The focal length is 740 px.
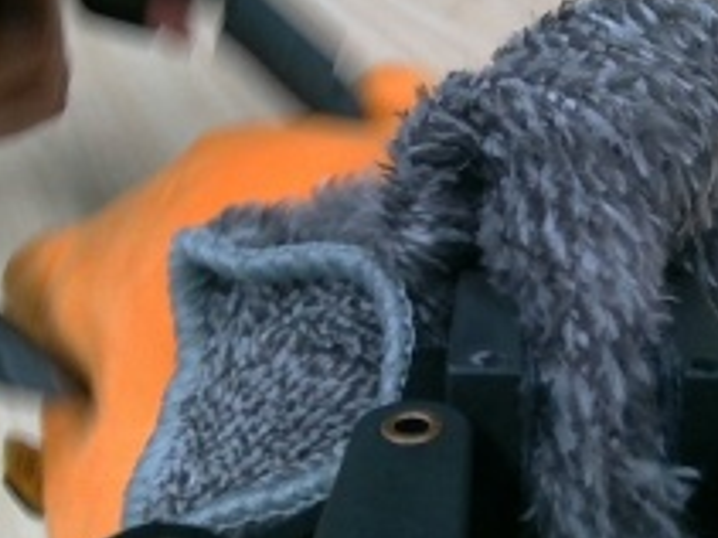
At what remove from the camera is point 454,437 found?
0.066 metres

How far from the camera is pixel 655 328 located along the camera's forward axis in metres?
0.071

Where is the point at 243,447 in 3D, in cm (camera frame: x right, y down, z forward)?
(-1.3, 2.2, 9.4)

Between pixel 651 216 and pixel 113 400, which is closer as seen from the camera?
pixel 651 216

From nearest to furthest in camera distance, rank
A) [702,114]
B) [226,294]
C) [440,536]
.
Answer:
[440,536] < [702,114] < [226,294]

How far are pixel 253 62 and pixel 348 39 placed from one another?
176 millimetres

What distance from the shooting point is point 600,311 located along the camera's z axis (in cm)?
7.0

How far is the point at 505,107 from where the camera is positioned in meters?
0.082

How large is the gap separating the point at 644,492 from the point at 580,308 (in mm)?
19

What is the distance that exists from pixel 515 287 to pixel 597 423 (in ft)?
0.056

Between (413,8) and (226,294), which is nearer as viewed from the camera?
(226,294)

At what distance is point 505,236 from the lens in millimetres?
79

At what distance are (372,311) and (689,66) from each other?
48mm

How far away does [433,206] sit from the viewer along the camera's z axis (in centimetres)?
8.8

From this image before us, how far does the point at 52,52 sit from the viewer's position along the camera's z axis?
182mm

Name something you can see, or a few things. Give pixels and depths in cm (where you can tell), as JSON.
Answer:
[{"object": "cloth", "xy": [607, 188], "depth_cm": 7.5}, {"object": "plush", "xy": [113, 308]}]

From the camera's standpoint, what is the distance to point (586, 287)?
71 millimetres

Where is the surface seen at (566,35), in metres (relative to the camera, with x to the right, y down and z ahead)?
(0.025, -0.028, 0.087)
